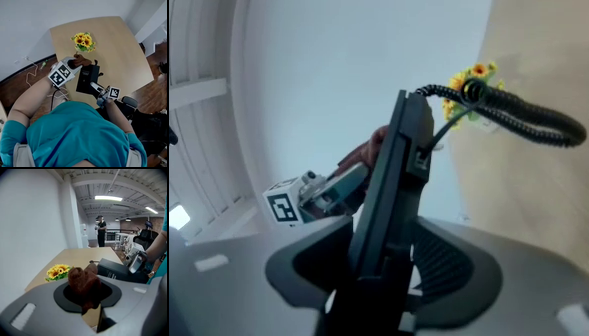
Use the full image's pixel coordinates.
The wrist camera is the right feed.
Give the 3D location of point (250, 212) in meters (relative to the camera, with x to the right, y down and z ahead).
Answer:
(-1.807, 0.686, 1.763)

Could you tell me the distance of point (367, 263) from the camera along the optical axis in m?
0.096

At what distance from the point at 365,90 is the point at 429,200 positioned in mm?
877

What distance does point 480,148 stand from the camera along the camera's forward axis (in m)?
0.416

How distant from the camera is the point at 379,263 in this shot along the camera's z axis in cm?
9.7

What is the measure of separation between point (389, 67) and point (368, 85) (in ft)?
0.513

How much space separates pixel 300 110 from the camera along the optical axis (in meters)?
0.967

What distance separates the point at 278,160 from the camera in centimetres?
131.1

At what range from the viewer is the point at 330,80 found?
803 mm

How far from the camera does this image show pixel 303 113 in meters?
0.972

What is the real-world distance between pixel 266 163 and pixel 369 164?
1.673m

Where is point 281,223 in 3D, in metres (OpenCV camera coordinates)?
(-0.167, 0.100, 0.233)

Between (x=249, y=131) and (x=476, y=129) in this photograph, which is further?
(x=249, y=131)

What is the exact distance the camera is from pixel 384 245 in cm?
10.3

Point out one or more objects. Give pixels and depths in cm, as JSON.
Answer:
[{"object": "phone", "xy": [389, 180], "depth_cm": 11.2}]

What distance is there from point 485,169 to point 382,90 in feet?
2.151

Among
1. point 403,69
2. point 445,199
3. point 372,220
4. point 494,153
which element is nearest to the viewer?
point 372,220

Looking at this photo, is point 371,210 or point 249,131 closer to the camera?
point 371,210
